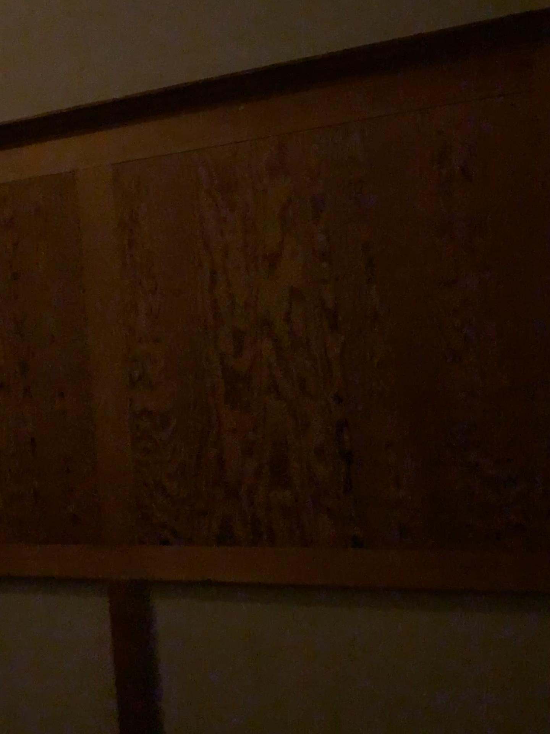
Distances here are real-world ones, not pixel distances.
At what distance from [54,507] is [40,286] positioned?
671mm

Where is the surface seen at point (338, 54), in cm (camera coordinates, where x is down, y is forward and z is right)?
(-79, 159, 17)

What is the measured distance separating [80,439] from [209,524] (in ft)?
1.54

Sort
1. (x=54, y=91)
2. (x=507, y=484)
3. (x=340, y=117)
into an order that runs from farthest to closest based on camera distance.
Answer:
(x=54, y=91), (x=340, y=117), (x=507, y=484)

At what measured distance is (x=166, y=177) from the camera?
1.74m

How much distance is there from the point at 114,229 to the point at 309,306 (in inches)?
24.6

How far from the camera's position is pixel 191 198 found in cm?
171

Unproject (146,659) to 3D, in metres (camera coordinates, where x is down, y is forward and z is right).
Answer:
(0.88, 1.79, -0.37)

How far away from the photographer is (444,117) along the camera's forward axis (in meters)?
1.52

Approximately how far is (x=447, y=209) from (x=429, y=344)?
34 cm

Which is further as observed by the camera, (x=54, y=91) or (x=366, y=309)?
(x=54, y=91)

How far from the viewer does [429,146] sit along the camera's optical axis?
153 centimetres

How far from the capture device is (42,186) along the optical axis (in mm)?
1850

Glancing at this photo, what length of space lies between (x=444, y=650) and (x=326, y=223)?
1.15 meters

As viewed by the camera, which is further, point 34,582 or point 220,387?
point 34,582

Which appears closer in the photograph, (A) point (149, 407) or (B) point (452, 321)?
(B) point (452, 321)

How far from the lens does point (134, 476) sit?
178 centimetres

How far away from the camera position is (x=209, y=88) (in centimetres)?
170

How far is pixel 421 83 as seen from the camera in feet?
5.03

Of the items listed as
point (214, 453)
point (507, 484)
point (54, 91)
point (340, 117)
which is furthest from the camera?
point (54, 91)

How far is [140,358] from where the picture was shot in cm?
177

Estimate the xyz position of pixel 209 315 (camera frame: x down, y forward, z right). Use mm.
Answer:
(-121, 1705, -180)

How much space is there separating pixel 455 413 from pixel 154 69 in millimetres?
1279
